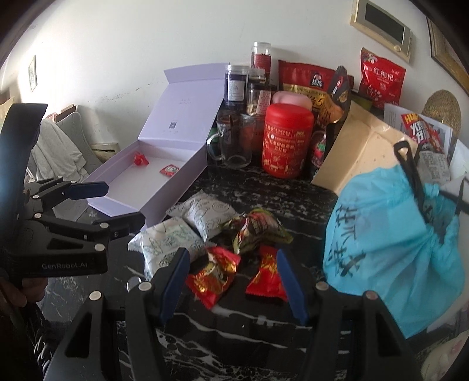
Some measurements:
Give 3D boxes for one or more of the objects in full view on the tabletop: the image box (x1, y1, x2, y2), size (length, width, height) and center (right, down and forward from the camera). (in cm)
green snack packet: [222, 208, 293, 254], [8.5, 5.2, 5.2], [3.3, 6.1, 24.8] cm

